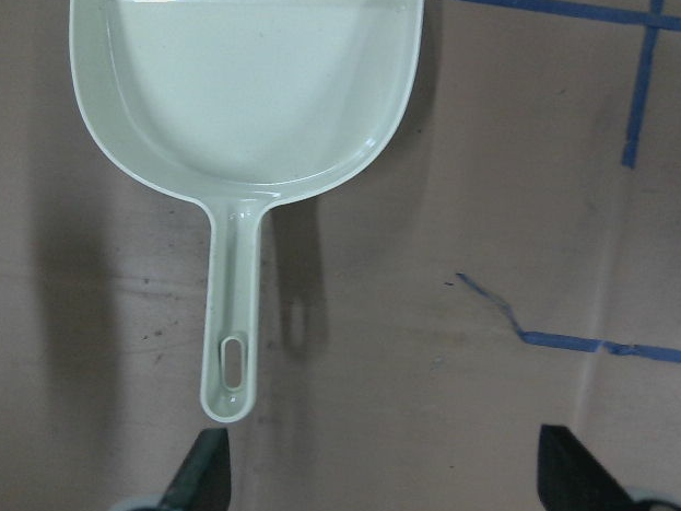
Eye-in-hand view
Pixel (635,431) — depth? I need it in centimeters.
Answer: ~38.9cm
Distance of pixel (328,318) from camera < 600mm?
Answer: Yes
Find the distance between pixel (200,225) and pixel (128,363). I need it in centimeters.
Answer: ~12.0cm
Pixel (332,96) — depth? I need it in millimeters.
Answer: ~365mm
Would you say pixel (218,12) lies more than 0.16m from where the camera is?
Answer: Yes
